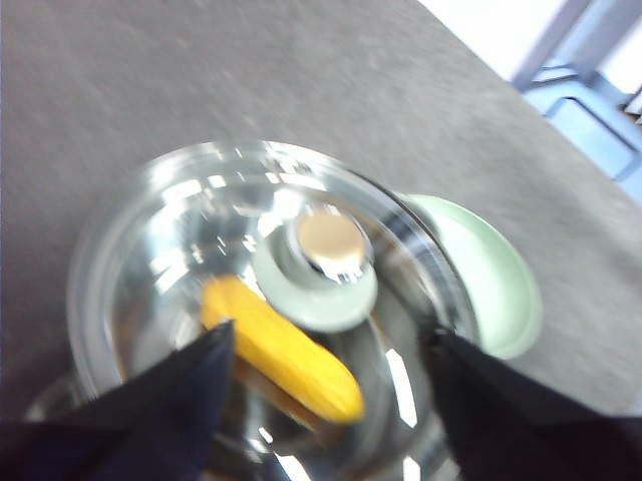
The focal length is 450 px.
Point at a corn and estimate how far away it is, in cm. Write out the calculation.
Location: (286, 351)
Endpoints: (202, 289), (361, 416)
Span in the image = sqrt((361 - 202)^2 + (416 - 289)^2) = 203 px
Actual span: about 11.1 cm
Depth = focal length * actual span / span in the image = 450 * 11.1 / 203 = 24.6 cm
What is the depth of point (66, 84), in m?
0.51
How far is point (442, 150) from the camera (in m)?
0.67
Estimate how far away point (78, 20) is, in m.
0.58
